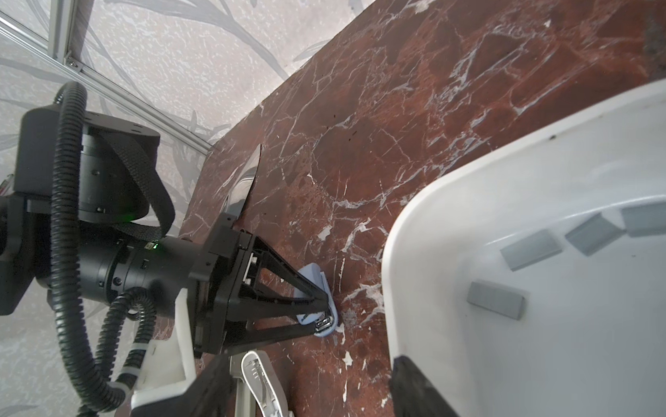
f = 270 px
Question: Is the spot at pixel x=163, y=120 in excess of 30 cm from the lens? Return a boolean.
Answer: True

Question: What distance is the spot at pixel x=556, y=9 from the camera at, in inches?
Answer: About 9.2 in.

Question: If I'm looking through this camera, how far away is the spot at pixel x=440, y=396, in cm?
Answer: About 7.4 cm.

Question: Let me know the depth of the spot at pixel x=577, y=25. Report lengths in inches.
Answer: About 8.6 in.

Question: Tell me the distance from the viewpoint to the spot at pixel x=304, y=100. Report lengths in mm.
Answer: About 476 mm.

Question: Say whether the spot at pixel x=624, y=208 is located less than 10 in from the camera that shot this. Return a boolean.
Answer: True

